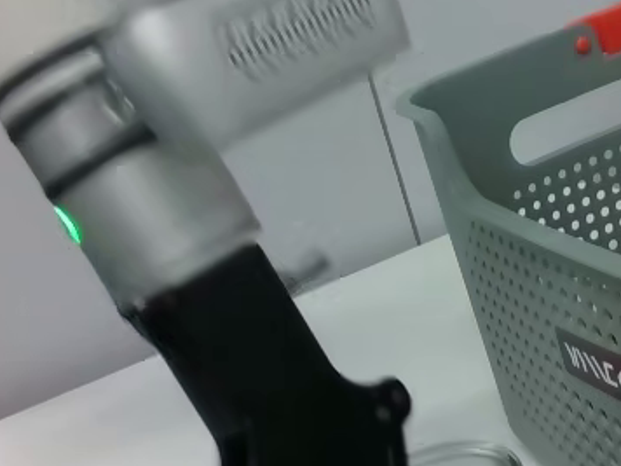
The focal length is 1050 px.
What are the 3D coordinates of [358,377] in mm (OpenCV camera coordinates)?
(31, 95, 690)

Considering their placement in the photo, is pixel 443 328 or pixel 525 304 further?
pixel 443 328

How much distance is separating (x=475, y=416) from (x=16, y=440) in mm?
351

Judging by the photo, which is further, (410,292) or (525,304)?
(410,292)

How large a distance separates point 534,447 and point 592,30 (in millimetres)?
225

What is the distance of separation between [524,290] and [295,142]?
0.432m

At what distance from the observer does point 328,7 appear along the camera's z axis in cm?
34.0

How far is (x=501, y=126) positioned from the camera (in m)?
0.554

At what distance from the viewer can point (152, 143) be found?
0.358 meters

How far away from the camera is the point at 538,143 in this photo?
35.56 inches

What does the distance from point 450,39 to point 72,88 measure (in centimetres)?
55.0

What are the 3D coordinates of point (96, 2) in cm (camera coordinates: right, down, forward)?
(-7.1, -7.7, 36.5)

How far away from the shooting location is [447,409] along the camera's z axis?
0.615 m

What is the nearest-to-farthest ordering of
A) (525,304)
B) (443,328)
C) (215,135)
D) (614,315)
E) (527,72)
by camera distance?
(215,135) → (614,315) → (525,304) → (527,72) → (443,328)

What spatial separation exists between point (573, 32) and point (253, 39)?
28.7 cm

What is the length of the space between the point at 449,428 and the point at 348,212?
313 millimetres

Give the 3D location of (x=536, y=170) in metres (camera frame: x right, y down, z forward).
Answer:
(0.123, -0.034, 0.570)

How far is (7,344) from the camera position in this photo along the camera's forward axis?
2.747 ft

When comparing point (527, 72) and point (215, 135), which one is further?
point (527, 72)

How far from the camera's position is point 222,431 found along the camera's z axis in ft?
1.207

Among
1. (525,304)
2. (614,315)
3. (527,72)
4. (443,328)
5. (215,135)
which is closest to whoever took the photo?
(215,135)

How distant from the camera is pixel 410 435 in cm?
60.1

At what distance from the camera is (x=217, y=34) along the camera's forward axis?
0.323 meters
